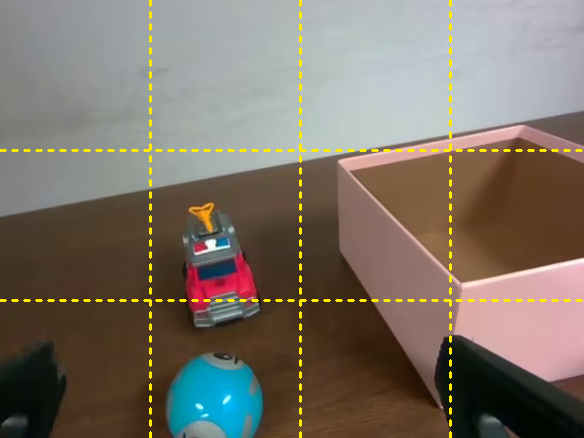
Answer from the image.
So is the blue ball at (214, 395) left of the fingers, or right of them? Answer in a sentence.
In the photo, the blue ball at (214, 395) is found to the left of the gripper.
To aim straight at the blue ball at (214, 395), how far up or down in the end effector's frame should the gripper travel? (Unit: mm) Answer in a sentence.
In the gripper's frame, the blue ball at (214, 395)'s up/down displacement from the approach line is 118 millimeters down.
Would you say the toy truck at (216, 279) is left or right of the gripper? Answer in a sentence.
From the hand's current position, the toy truck at (216, 279) is to the left.
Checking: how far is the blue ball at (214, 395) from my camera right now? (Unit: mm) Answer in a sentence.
The z-distance from the camera to the blue ball at (214, 395) is 226 millimeters.
